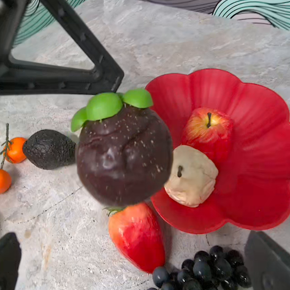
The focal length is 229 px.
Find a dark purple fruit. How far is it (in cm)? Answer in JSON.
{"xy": [123, 156], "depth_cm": 11.3}
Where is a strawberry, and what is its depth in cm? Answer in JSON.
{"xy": [138, 235], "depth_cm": 25.0}
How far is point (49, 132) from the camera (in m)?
0.351
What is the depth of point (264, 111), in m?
0.342
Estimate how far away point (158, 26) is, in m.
0.607
